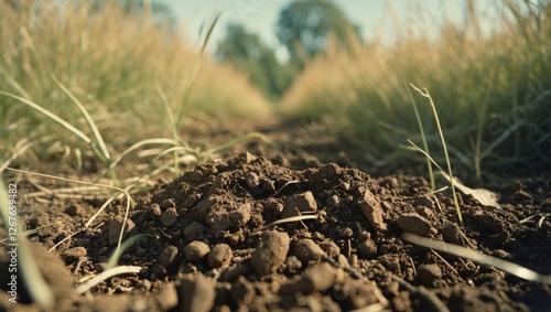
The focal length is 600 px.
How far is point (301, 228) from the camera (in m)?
0.362
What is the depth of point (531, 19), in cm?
58.9
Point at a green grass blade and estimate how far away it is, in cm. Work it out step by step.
Location: (424, 139)
Edge pixels: (409, 88), (435, 189)
Span in pixels = sqrt((435 - 409)**2 + (189 - 88)**2) = 104 px
Physical span ~ 7.2 cm
Depth = focal length * physical span / span in pixels = 600 * 7.2 / 104 = 41.5 cm
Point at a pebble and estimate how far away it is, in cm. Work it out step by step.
Location: (315, 279)
Edge pixels: (281, 290), (342, 270)
Span in pixels = sqrt((342 - 281)**2 + (290 - 270)**2) = 64 px
Physical span ~ 3.2 cm
Depth = focal length * physical span / span in pixels = 600 * 3.2 / 64 = 30.0 cm
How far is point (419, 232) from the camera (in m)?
0.358
